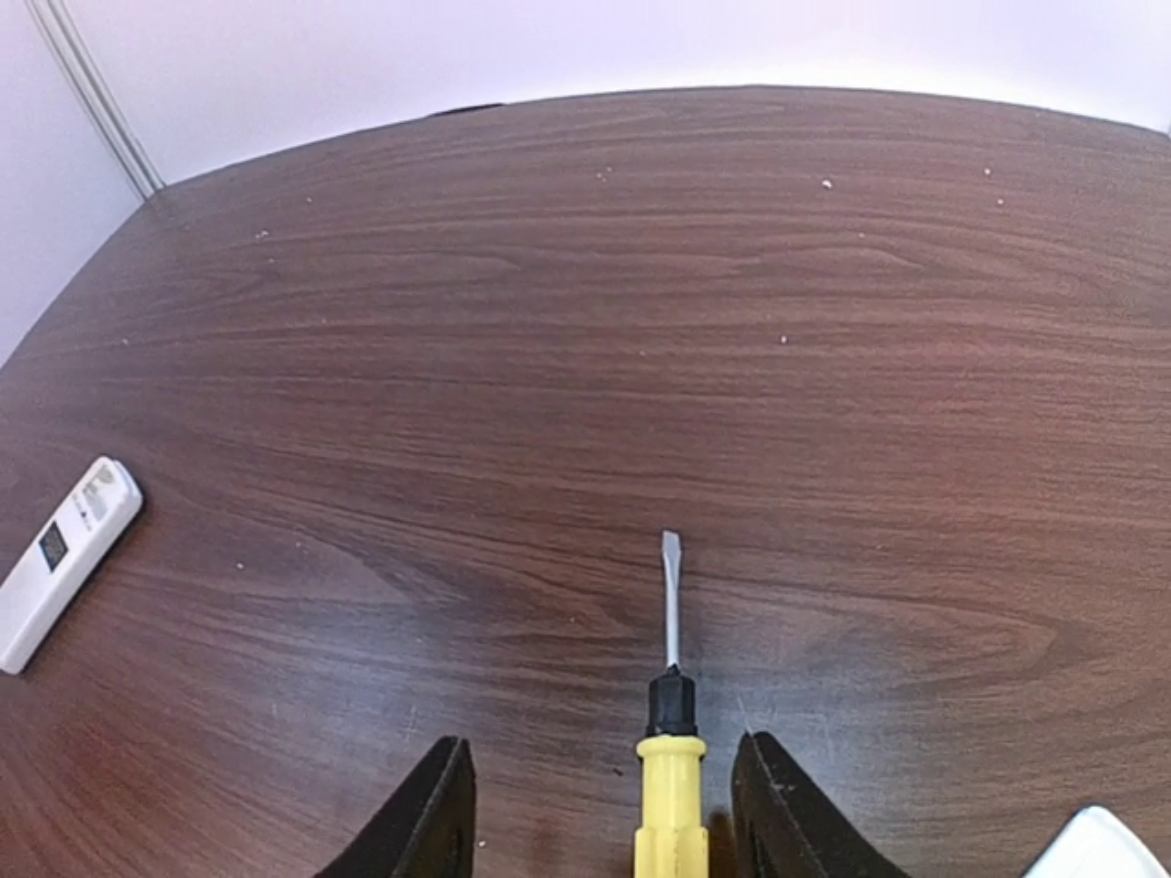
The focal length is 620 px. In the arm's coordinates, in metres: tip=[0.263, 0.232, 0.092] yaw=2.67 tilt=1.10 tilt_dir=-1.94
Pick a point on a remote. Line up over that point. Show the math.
Remote: at (103, 503)
Spot straight below the gripper: (639, 788)
Gap right in the image ≈ -0.276 m
Gap up in the image ≈ 0.117 m
Image right, in the arm's axes = (cos(yaw), sin(yaw)) = (cos(2.67), sin(2.67)) = (-0.891, 0.454)
Image up, in the arm's axes = (-sin(yaw), cos(yaw)) = (-0.454, -0.891)
Move = gap right × image right + gap up × image up = -0.276 × (-0.891, 0.454) + 0.117 × (-0.454, -0.891) = (0.193, -0.230) m
New position = tip + move = (0.263, 0.232) + (0.193, -0.230) = (0.456, 0.002) m
Distance to move = √(0.193² + (-0.230)²) = 0.300 m
Lined up before the move (within 0.02 m)? 0.300 ≥ 0.02, so no
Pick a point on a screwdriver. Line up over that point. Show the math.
Screwdriver: at (672, 836)
Spot straight below the gripper: (639, 788)
Gap right in the image ≈ 0.007 m
Gap up in the image ≈ -0.012 m
Image right, in the arm's axes = (cos(yaw), sin(yaw)) = (cos(2.67), sin(2.67)) = (-0.891, 0.454)
Image up, in the arm's axes = (-sin(yaw), cos(yaw)) = (-0.454, -0.891)
Move = gap right × image right + gap up × image up = 0.007 × (-0.891, 0.454) + (-0.012) × (-0.454, -0.891) = (-0.001, 0.014) m
New position = tip + move = (0.263, 0.232) + (-0.001, 0.014) = (0.262, 0.246) m
Distance to move = √((-0.001)² + 0.014²) = 0.014 m
Lined up before the move (within 0.02 m)? 0.014 < 0.02, so yes
